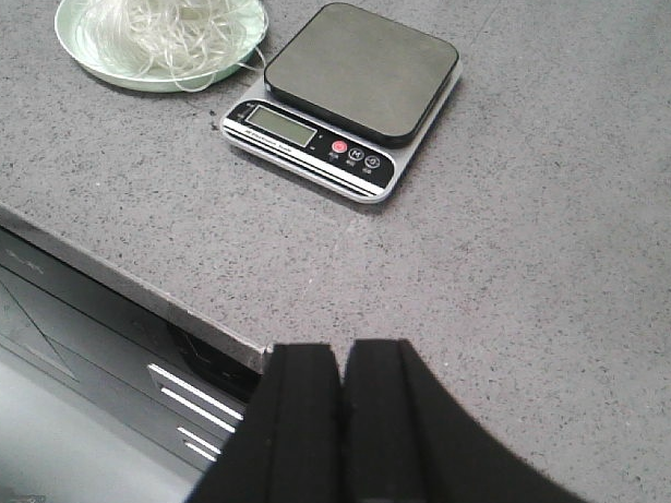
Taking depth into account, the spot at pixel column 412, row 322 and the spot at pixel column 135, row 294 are twenty centimetres apart.
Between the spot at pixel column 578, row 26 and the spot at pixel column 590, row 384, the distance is forty-three centimetres.
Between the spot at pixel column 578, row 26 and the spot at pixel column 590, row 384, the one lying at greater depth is the spot at pixel column 578, row 26.
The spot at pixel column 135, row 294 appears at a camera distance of thirty-eight centimetres.
